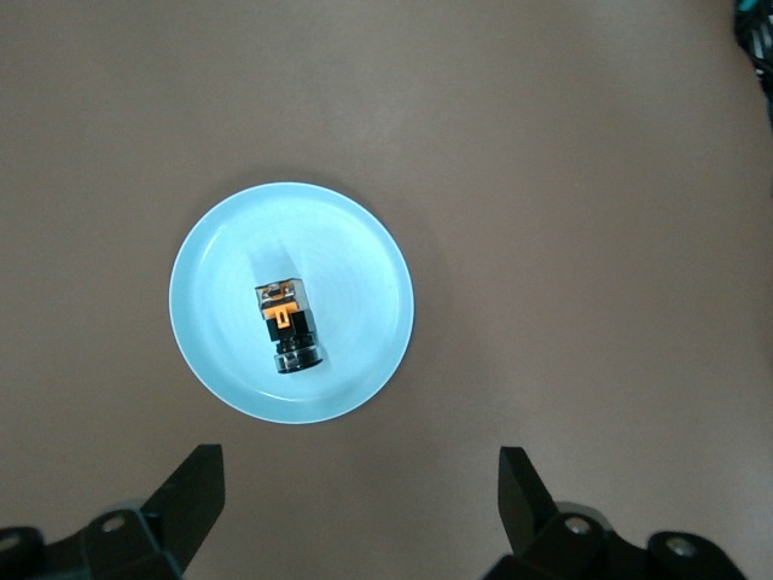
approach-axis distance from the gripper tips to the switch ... 17.7cm.
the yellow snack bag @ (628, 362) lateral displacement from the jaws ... Not visible.
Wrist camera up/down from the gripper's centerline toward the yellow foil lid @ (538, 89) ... No yellow foil lid in view.
